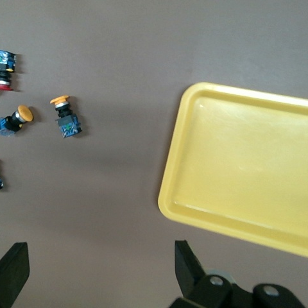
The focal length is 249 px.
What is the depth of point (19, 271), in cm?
13.4
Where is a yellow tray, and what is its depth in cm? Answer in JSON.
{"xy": [181, 192], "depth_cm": 49.7}
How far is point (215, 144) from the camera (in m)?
0.460
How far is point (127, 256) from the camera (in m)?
0.558
